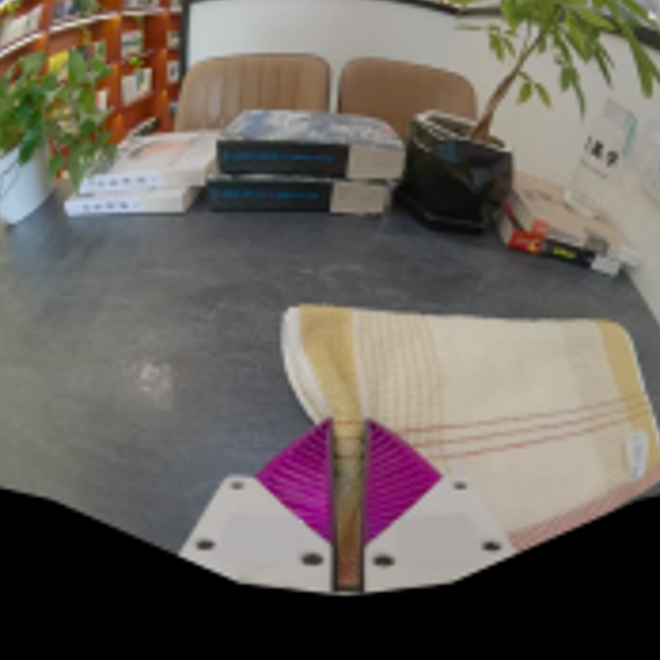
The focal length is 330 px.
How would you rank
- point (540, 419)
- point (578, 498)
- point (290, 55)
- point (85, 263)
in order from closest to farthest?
point (578, 498) < point (540, 419) < point (85, 263) < point (290, 55)

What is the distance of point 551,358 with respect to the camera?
231mm

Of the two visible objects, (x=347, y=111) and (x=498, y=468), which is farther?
(x=347, y=111)

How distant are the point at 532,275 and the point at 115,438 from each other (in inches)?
16.77

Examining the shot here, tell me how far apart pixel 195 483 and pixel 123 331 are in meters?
0.142

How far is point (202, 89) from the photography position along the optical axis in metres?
0.655

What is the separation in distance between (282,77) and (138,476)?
0.852 meters

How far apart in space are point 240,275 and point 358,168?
0.168 meters

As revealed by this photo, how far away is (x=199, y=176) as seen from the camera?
1.084 ft

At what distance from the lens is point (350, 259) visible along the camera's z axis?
1.024ft

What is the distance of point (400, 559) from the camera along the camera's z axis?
6.8cm

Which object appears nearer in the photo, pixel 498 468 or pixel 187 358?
pixel 498 468

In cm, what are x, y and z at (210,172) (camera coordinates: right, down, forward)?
(-13.8, -17.4, 32.8)

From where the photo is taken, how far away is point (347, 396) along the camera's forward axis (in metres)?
0.196

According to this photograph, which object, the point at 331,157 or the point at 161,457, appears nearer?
the point at 161,457

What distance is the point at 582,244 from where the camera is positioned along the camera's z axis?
12.70 inches

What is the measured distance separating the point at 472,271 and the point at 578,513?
0.845 ft

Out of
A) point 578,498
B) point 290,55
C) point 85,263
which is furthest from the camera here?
point 290,55

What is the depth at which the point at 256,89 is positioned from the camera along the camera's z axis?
2.174 ft

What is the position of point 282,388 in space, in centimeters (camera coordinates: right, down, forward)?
(-3.2, 4.0, 22.3)

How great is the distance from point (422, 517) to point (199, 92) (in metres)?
0.962

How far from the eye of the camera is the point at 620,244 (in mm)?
320

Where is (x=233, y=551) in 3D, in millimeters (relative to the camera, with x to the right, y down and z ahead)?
(-26, 59, 69)
